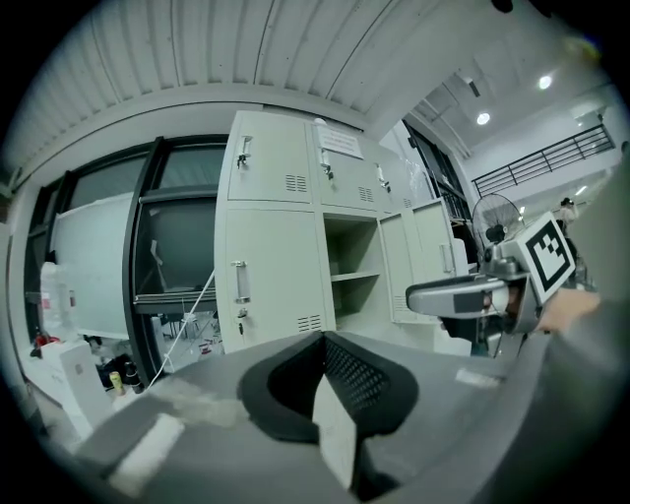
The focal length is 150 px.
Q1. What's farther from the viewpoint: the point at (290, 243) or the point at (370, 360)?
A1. the point at (290, 243)

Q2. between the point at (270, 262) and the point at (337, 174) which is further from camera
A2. the point at (337, 174)

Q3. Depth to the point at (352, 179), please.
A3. 547 millimeters

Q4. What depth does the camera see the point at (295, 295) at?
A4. 394 millimeters

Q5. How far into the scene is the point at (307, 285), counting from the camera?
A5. 411 millimeters

